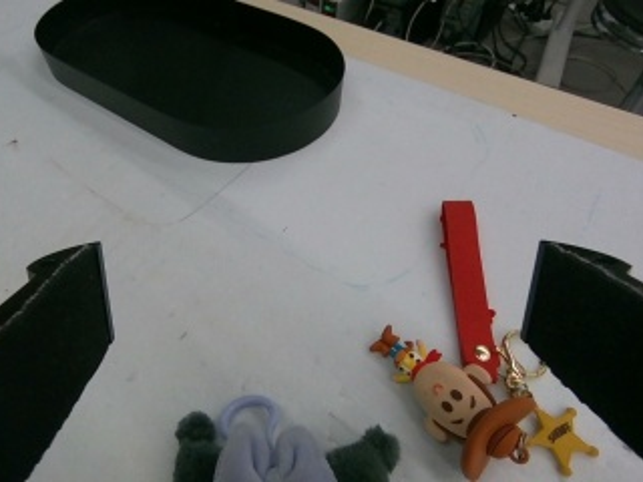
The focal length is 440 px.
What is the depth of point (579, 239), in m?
0.256
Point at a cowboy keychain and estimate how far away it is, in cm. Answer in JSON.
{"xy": [455, 394], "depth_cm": 18.4}
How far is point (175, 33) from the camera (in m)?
0.422
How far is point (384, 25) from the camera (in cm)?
147.5
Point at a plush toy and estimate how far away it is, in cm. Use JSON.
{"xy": [280, 452], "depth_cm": 15.4}
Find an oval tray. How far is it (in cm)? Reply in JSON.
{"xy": [266, 135], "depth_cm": 29.1}
